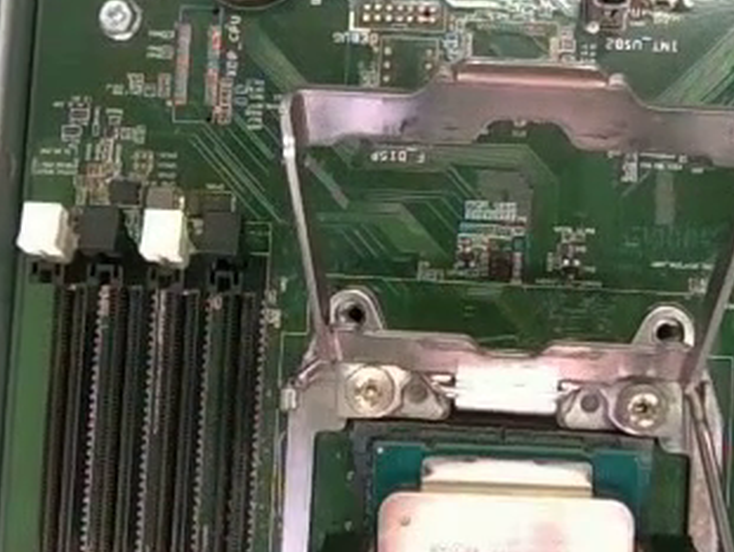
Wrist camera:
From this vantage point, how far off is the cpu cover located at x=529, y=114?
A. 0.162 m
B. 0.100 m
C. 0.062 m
A
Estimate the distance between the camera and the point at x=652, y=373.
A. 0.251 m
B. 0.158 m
B
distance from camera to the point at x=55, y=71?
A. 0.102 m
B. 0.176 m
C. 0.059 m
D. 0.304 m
B
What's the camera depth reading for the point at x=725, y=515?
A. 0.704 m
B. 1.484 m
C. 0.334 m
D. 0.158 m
D
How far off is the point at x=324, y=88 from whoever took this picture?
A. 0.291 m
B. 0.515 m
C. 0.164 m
C
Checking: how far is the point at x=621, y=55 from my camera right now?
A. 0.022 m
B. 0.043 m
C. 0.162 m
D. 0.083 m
C
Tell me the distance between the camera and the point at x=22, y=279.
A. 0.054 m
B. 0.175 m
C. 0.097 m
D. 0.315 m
B
